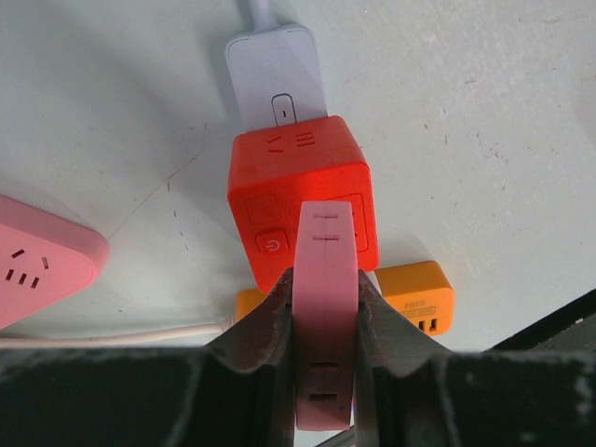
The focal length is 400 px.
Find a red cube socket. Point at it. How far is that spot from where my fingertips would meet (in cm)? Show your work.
Where the fingertips would meet: pixel (328, 275), depth: about 14.9 cm
Red cube socket: pixel (298, 162), depth: about 16.8 cm
Forward = object depth - fingertip depth = 16.8 - 14.9 = 1.9 cm
Right of the fingertips: about -1.3 cm
Down from the fingertips: about -4.5 cm
Straight-line distance = sqrt(forward^2 + right^2 + down^2) = sqrt(1.9^2 + (-1.3)^2 + (-4.5)^2) = 5.1 cm
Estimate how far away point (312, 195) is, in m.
0.164
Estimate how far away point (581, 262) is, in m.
0.340
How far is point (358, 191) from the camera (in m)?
0.167
